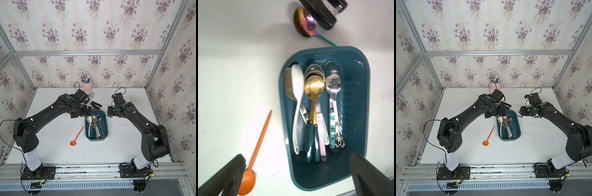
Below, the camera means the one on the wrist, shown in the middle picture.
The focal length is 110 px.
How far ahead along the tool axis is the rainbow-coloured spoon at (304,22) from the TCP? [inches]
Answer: 6.8 in
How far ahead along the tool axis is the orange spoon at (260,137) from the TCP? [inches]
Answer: 4.3 in
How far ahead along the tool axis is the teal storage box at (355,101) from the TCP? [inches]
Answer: 5.7 in
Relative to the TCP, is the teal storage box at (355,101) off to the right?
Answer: yes
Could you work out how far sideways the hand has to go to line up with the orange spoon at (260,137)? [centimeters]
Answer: left 8.1 cm
